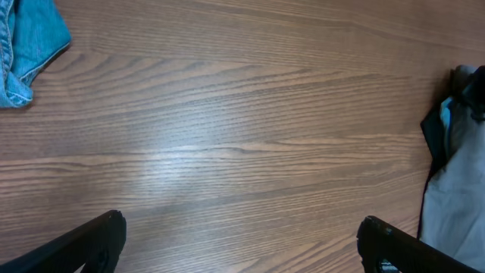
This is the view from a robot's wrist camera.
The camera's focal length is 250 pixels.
tool-frame move to the cloth at (34, 32) = left 9 inches, up 2 inches, forward 8 inches
